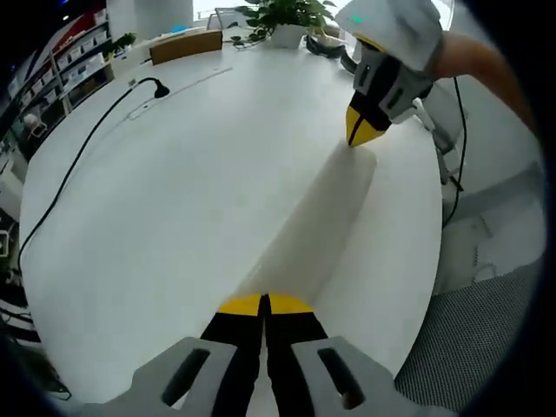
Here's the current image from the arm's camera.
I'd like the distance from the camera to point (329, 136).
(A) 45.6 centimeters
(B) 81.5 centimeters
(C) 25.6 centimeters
C
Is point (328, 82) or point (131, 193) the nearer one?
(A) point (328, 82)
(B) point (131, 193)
B
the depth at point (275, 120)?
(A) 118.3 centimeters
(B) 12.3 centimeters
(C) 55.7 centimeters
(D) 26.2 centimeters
D
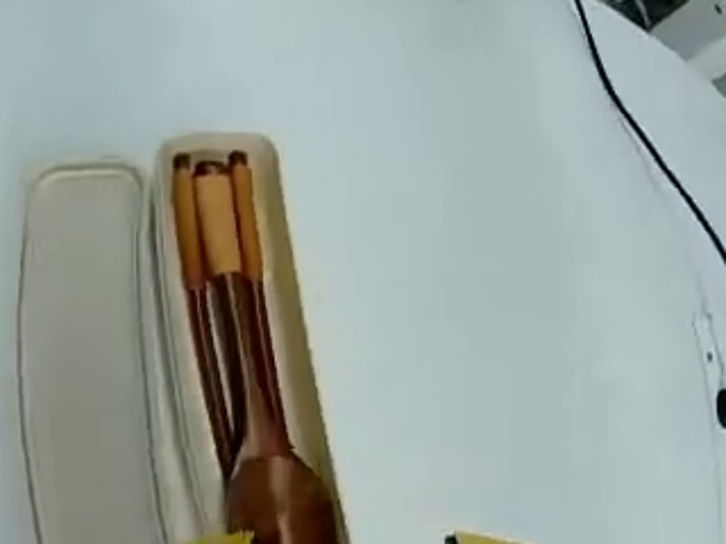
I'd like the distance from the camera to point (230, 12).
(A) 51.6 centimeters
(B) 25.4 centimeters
B
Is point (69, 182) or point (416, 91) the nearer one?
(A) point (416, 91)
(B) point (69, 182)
B
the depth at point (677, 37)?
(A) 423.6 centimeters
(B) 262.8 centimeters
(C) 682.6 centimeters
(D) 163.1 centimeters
B
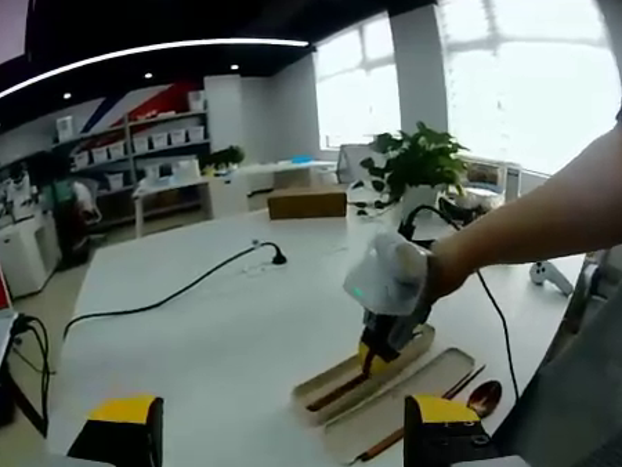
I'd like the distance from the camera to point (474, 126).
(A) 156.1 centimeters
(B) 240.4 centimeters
B
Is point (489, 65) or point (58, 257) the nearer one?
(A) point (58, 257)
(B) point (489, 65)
B
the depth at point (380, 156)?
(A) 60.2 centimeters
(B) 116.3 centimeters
B
